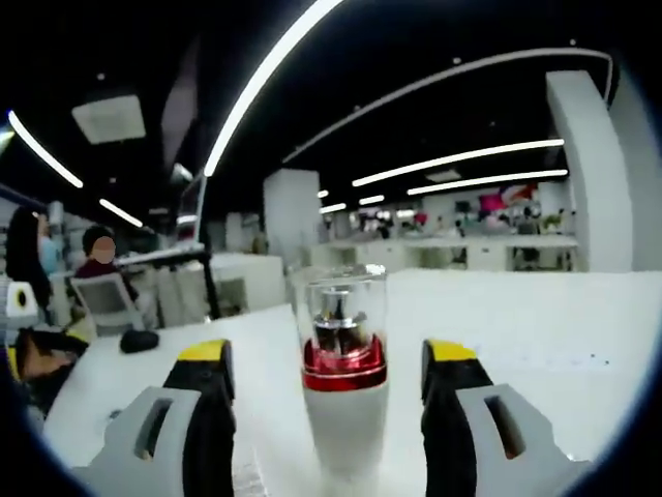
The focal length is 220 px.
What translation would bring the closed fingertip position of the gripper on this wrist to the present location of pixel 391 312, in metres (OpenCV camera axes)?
(0.126, 0.088, 0.329)

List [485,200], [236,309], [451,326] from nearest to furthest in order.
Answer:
[451,326], [236,309], [485,200]

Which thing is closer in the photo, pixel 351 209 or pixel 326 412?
pixel 326 412

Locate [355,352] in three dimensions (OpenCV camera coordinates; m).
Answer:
(0.010, 0.041, 0.078)

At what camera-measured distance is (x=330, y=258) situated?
368.0 centimetres

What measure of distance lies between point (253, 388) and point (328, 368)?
21.5cm

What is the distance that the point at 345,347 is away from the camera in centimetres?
7.9

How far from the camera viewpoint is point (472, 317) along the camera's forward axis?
34.5cm

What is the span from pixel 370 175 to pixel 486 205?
280.9 centimetres

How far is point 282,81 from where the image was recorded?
2.110 m

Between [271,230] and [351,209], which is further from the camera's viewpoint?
[351,209]

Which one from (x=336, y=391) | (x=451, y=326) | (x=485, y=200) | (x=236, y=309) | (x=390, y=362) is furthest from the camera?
(x=485, y=200)

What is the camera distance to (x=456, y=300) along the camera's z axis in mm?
451

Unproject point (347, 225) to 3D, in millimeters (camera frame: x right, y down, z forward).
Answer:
(405, -499, 4966)

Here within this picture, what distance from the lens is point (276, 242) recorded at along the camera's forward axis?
4199mm

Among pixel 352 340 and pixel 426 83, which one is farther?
pixel 426 83

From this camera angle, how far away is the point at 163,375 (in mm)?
213

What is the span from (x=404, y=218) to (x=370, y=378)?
17.252 feet

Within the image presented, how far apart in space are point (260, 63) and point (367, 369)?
233.5 cm

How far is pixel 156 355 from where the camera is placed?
0.262m

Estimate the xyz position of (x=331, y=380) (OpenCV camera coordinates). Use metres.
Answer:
(0.001, 0.052, 0.075)

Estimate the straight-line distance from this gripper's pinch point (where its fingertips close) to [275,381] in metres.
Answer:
0.180

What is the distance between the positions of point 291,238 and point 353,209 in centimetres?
178.5

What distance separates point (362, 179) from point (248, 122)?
2947 millimetres

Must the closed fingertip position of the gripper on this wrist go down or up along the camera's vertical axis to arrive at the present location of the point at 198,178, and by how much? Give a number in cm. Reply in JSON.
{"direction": "up", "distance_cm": 28.4}

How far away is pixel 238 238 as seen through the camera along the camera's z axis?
185.18 inches

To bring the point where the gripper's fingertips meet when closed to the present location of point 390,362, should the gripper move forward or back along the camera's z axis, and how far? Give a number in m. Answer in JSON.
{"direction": "forward", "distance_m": 0.135}
